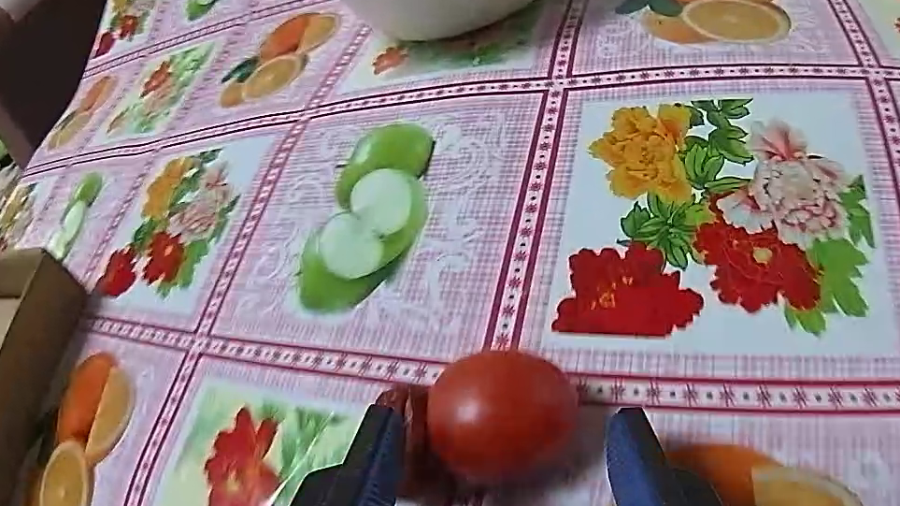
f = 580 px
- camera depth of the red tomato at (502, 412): 12.3 cm
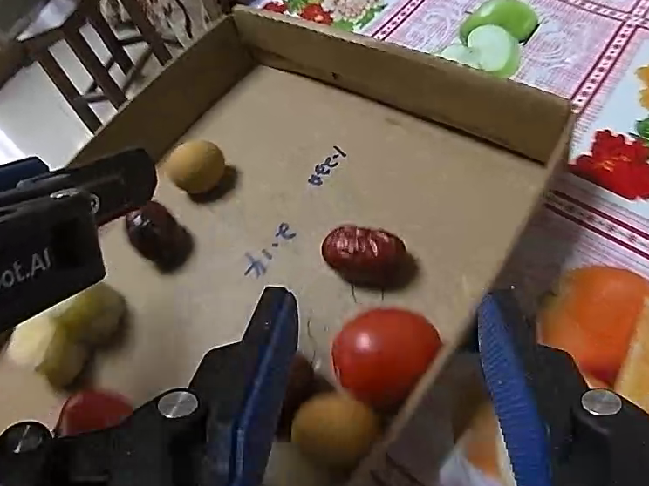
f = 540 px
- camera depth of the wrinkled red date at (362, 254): 19.2 cm
